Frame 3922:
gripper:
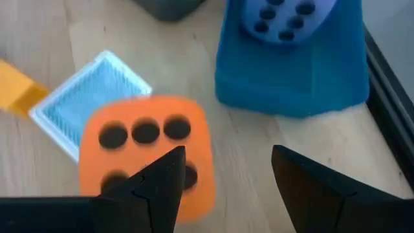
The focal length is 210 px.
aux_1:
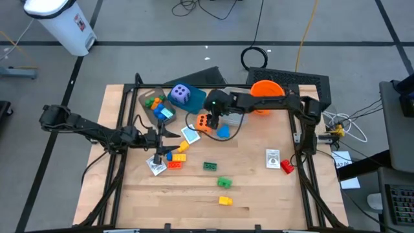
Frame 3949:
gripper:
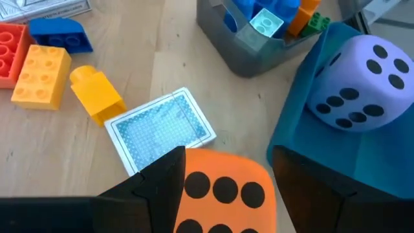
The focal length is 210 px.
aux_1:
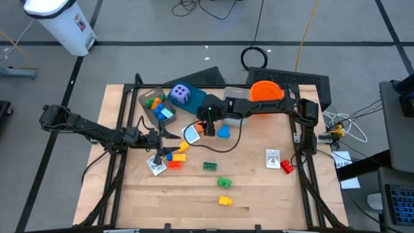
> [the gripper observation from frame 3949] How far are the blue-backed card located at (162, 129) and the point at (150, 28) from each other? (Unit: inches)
around 5.7in
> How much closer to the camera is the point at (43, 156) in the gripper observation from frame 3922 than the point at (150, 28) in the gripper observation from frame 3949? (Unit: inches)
3.2in
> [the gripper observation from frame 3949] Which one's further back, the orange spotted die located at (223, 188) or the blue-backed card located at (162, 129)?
the blue-backed card
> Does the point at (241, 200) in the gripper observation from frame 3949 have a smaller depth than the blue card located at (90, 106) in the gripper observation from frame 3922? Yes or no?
yes
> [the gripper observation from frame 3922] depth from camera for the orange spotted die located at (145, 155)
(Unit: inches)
around 4.8in
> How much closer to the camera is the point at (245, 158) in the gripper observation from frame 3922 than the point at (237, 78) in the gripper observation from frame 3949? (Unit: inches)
2.4in
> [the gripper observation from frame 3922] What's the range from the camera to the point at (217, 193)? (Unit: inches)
around 7.7in
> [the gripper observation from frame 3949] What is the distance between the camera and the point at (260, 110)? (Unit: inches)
around 10.1in
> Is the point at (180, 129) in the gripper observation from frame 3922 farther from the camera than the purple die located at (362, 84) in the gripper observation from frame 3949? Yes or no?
no
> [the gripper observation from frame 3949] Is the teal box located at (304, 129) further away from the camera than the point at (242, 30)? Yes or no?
yes
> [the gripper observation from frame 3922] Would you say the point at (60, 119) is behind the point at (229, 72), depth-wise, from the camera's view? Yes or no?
no
